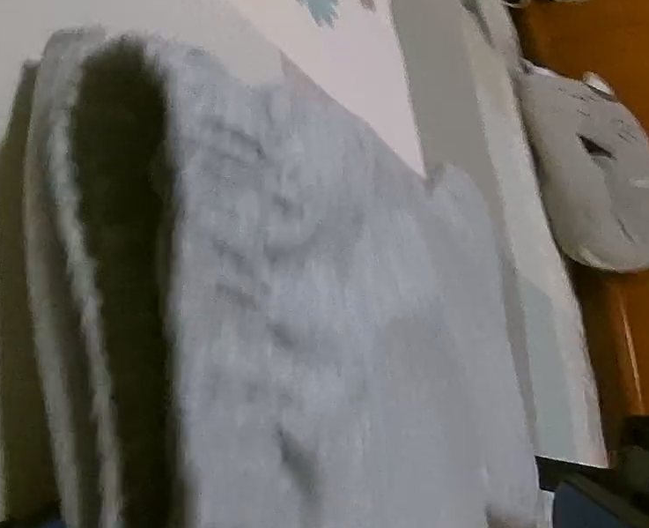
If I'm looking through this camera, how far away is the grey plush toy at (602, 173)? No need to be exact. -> 99 centimetres
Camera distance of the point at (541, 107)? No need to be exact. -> 96 centimetres
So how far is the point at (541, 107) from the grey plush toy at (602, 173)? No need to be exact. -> 15 centimetres
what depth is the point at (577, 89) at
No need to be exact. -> 104 centimetres
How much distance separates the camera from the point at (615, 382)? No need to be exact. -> 100 centimetres
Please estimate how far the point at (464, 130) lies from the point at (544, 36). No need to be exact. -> 79 centimetres
